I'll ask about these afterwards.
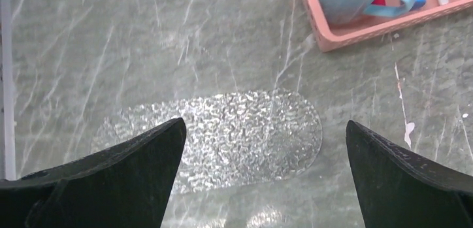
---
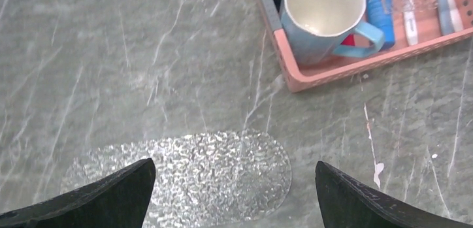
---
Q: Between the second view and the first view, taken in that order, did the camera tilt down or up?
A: down
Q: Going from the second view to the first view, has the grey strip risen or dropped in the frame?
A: risen
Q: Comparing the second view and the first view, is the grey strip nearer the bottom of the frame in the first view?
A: no
